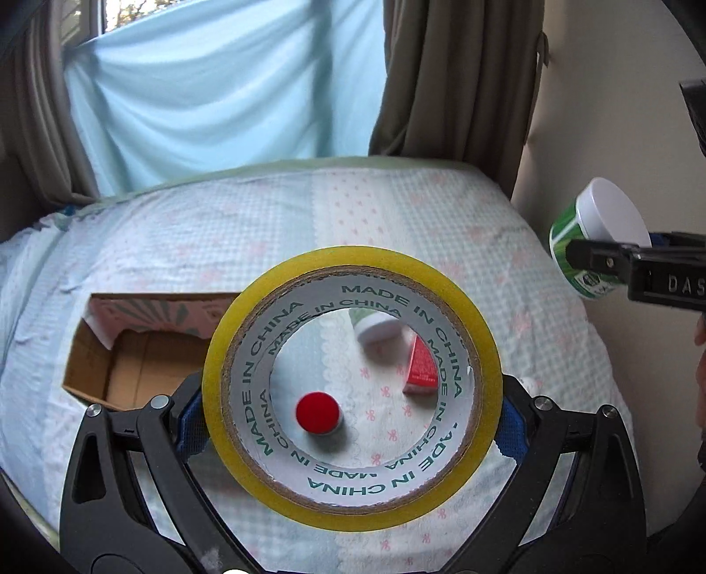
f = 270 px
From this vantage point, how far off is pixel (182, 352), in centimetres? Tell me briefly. Pixel (182, 352) lies at roughly 33.9 centimetres from the camera.
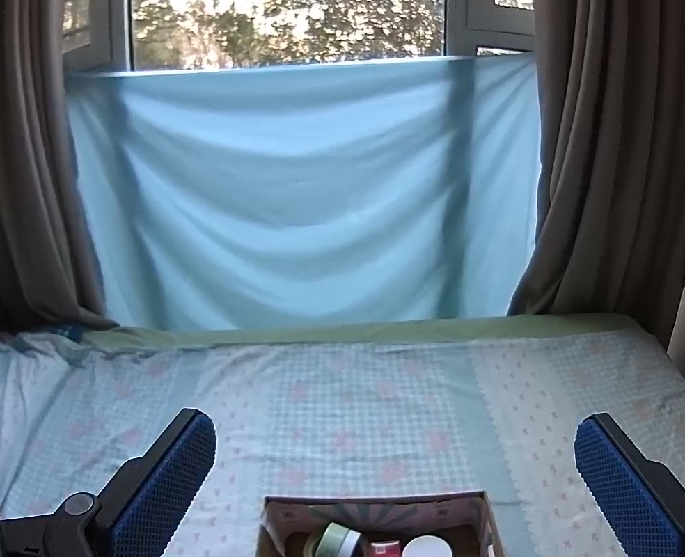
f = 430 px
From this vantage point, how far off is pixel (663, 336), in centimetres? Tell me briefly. Pixel (663, 336) lies at roughly 95.4 centimetres from the camera.
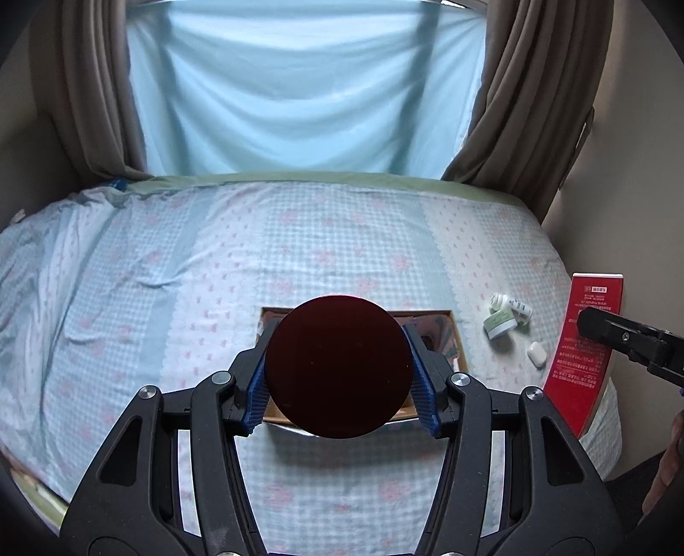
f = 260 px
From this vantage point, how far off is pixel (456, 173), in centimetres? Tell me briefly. Pixel (456, 173) lies at roughly 86.4 centimetres from the camera.
